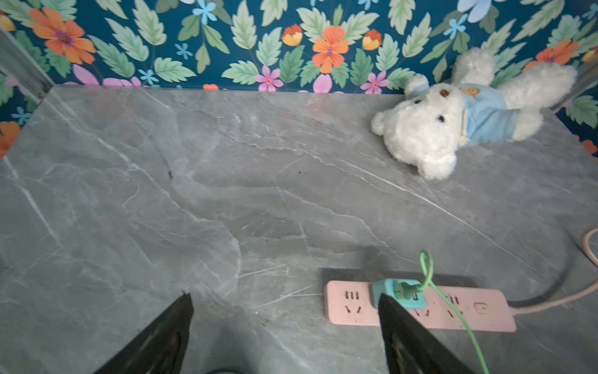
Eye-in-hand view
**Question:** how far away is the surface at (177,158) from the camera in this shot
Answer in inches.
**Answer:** 14.1 in

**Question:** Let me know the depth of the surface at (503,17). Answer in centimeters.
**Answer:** 39.3 cm

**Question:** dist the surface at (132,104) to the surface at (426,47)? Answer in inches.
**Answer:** 23.8 in

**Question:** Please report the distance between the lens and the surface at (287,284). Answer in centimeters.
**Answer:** 27.6 cm

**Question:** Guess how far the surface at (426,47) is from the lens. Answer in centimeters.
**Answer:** 42.9 cm

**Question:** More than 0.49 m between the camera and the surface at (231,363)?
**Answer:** no

